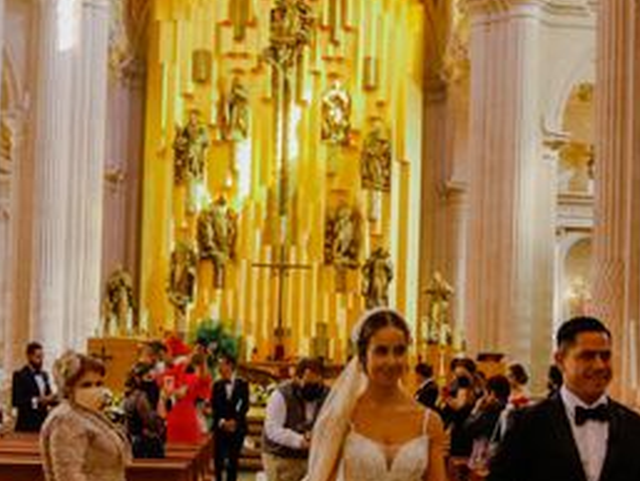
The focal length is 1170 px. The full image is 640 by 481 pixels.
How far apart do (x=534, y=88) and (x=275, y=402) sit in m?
15.4

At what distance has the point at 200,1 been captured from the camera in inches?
1295

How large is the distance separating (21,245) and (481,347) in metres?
8.56

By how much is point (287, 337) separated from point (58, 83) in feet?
37.1

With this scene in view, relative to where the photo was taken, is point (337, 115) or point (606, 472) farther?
point (337, 115)

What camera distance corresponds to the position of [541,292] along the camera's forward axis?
22.1 meters

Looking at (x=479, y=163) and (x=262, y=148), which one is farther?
(x=262, y=148)

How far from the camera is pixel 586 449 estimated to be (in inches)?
156

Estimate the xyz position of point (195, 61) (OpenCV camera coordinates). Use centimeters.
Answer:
(-333, -475, 3224)

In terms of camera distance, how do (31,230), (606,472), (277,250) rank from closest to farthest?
1. (606,472)
2. (31,230)
3. (277,250)

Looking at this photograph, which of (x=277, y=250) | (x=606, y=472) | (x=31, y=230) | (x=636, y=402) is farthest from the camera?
(x=277, y=250)

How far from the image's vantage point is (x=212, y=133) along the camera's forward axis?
105ft

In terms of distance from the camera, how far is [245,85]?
3245 cm

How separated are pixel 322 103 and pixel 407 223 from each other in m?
3.95

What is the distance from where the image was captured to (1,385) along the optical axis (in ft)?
57.6

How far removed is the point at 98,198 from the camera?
2237 cm

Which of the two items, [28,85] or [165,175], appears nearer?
[28,85]

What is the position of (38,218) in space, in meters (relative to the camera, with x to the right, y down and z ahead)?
(-4.93, -0.37, 20.78)

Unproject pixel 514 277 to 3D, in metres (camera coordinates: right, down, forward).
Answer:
(3.56, 0.70, 21.49)

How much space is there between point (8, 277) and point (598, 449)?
62.8 feet

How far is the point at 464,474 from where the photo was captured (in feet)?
36.0

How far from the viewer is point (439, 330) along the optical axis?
83.8 ft

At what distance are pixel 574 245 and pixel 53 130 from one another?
43.8 feet
